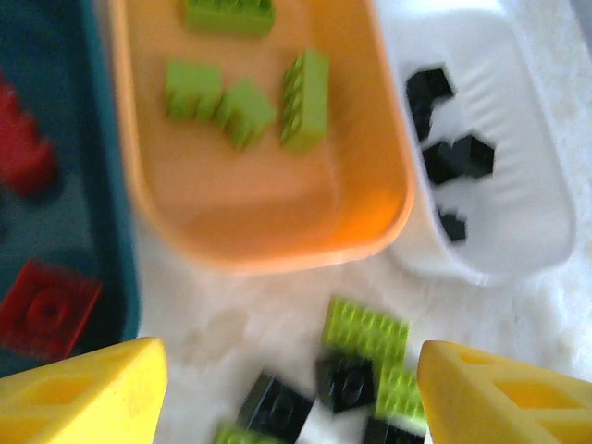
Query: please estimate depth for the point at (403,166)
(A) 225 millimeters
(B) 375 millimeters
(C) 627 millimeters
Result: (A)
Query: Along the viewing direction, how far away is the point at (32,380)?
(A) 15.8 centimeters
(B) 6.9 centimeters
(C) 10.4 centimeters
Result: (B)
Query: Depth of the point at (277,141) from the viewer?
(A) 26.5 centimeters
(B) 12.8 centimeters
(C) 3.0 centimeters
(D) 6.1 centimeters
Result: (A)
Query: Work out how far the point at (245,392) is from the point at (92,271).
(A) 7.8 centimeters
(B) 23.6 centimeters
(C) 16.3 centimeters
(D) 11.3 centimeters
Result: (D)
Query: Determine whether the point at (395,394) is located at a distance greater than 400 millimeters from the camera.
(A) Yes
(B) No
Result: (B)
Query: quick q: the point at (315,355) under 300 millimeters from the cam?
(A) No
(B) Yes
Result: (B)
